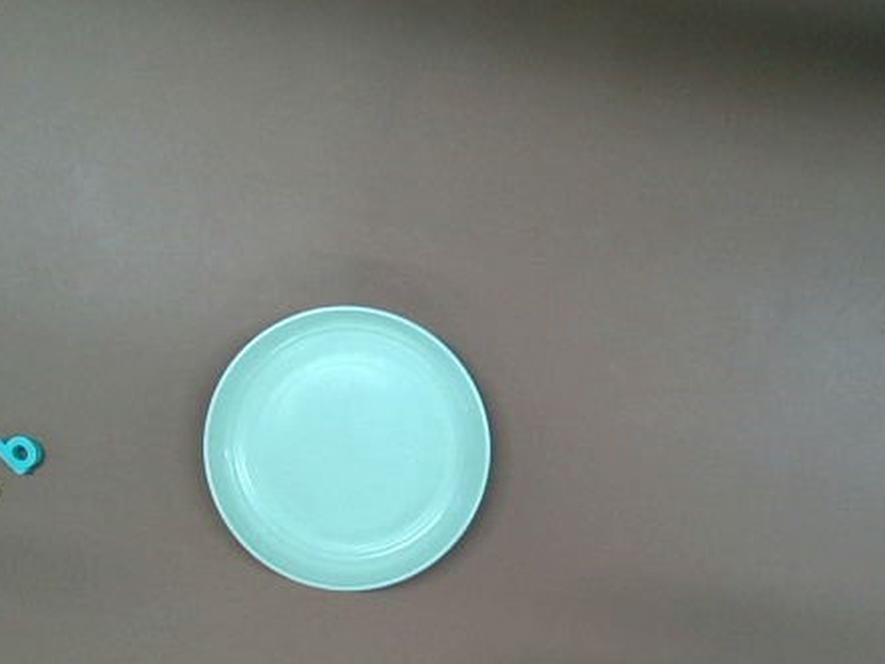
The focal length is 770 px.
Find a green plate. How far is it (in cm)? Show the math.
Position in the image: (345, 445)
Endpoints: (204, 448), (489, 448)
Size in pixels = 489 - 204 = 285 px
Real size ~ 19.9 cm
Distance from the camera = focal length * real size / size in pixels = 770 * 19.9 / 285 = 53.8 cm
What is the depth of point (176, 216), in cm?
54.6
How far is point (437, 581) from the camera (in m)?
0.57
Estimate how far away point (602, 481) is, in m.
0.56
